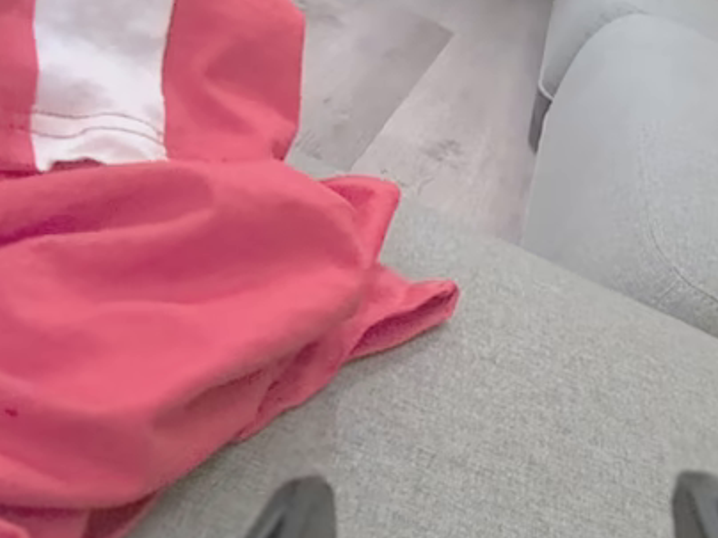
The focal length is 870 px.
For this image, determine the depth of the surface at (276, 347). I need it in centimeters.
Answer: It's about 20.5 cm away.
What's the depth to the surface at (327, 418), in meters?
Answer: 0.243 m.
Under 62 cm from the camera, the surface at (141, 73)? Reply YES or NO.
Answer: YES
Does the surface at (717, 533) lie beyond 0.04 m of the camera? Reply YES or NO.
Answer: YES
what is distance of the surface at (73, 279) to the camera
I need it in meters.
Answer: Roughly 0.214 m.
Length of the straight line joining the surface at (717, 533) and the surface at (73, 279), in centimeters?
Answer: The distance is about 16.6 cm.
